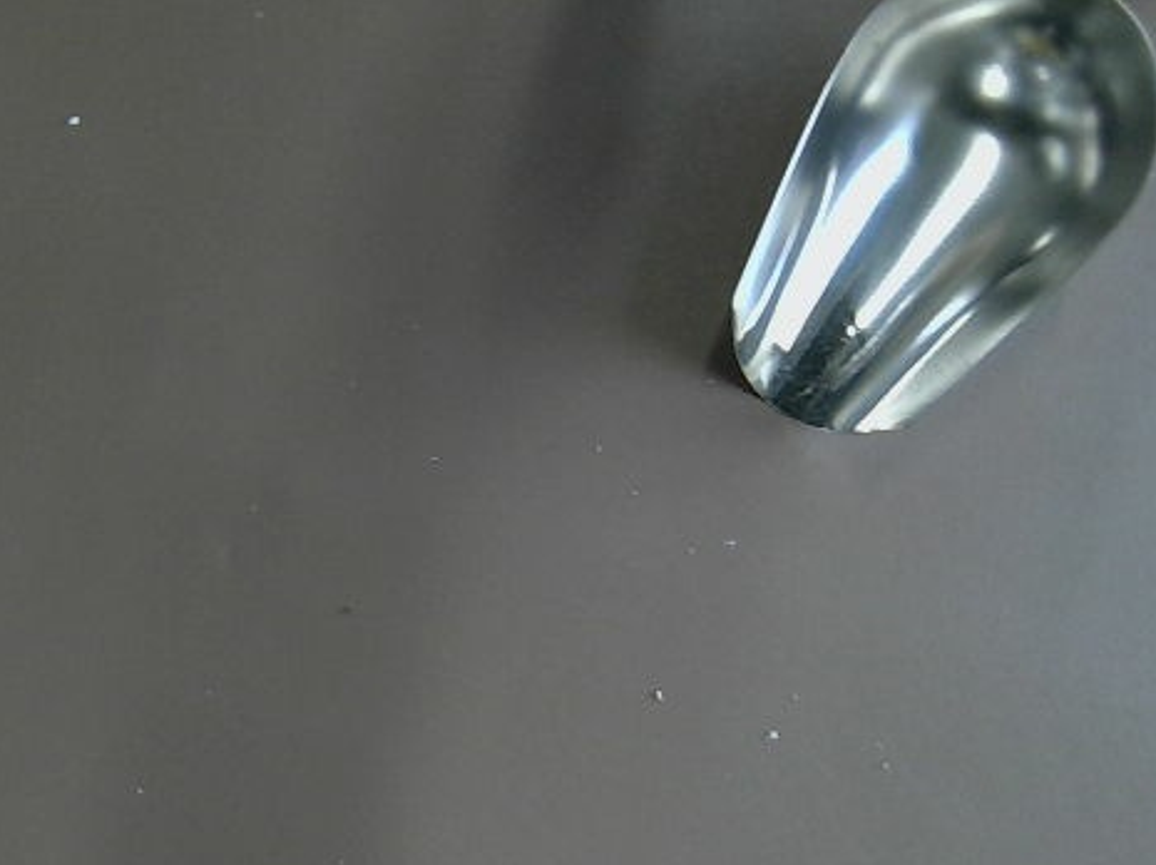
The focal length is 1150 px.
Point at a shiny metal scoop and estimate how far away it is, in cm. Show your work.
Location: (980, 142)
Endpoints: (817, 107), (1088, 255)
Size in pixels = √((1088 - 817)² + (255 - 107)²) = 309 px
Physical size ≈ 9.4 cm
Depth = focal length × physical size / size in pixels = 1150 × 9.4 / 309 = 35.0 cm
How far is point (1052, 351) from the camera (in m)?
0.381
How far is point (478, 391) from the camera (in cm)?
38.0
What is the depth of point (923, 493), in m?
0.380
